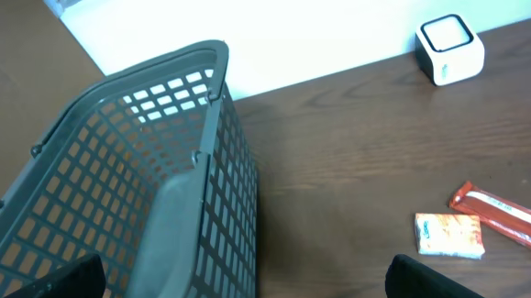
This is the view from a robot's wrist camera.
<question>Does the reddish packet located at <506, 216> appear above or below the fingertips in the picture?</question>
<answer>The reddish packet located at <506, 216> appears above the fingertips in the picture.</answer>
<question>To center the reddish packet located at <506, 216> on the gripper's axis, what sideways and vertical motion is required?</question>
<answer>It's 34.2 cm right and 15.6 cm down in the gripper's frame.</answer>
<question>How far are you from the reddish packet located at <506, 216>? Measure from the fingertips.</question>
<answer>I'd put it at 44.7 cm.</answer>
